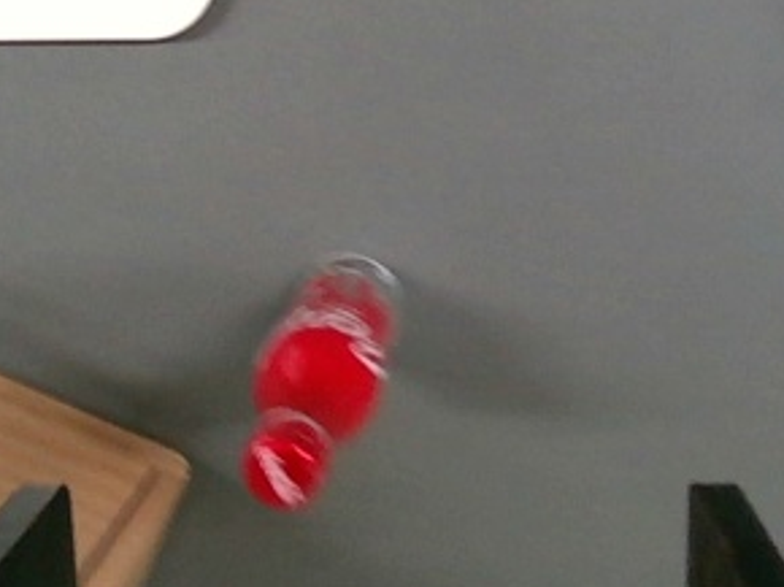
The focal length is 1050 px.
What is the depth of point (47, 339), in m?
0.551
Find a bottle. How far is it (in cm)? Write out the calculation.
Position in the image: (323, 361)
Edges: (254, 366), (378, 397)
Size in pixels = sqrt((378 - 254)^2 + (397 - 366)^2) = 128 px
Real size ≈ 5.3 cm
Distance = focal length * real size / size in pixels = 1050 * 5.3 / 128 = 43.5 cm
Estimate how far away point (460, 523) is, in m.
0.566
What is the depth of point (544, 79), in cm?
51.7
